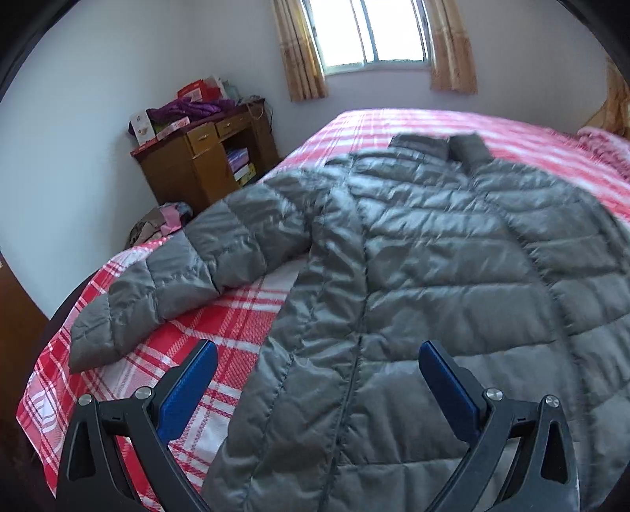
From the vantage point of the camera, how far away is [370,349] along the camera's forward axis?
0.150 m

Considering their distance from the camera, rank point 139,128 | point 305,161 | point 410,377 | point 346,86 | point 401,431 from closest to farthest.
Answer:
point 401,431 → point 410,377 → point 305,161 → point 139,128 → point 346,86

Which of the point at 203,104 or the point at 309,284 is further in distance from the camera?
the point at 203,104

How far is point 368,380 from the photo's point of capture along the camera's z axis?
0.135m

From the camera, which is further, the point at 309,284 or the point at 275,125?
the point at 275,125

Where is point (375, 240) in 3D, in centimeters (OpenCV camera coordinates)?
(5.3, -2.8, 21.5)

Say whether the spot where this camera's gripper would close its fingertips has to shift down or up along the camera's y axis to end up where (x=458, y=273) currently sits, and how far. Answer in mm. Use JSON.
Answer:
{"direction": "up", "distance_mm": 33}

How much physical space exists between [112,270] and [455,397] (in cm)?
49.1

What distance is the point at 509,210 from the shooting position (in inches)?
8.82

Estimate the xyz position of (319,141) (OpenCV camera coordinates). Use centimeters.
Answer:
(0.9, -39.8, 67.0)

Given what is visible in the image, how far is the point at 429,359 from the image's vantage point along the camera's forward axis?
0.307ft

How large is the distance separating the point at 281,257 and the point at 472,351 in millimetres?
195

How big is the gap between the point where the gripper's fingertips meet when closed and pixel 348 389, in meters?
0.041

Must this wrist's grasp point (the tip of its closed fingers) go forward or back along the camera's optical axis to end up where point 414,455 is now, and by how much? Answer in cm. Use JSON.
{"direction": "back", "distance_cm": 3.5}

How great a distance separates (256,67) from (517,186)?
2.404m

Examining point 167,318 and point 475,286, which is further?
point 167,318

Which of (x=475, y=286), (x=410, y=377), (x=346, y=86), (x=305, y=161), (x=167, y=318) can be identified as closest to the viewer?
(x=410, y=377)

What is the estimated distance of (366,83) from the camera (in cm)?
158.5

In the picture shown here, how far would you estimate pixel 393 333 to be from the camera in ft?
0.506

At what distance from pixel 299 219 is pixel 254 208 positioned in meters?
0.071

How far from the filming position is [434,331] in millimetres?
147

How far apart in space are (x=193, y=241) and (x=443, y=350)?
0.289 meters

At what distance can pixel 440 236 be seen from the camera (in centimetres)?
20.7

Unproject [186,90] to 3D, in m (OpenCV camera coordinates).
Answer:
(-1.134, -1.567, 1.435)

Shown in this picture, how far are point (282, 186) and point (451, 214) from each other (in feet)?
0.725

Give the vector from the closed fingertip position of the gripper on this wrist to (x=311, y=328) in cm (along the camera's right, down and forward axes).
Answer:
(-0.3, 0.6, 3.5)

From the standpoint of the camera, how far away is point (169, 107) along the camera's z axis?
112.5 centimetres
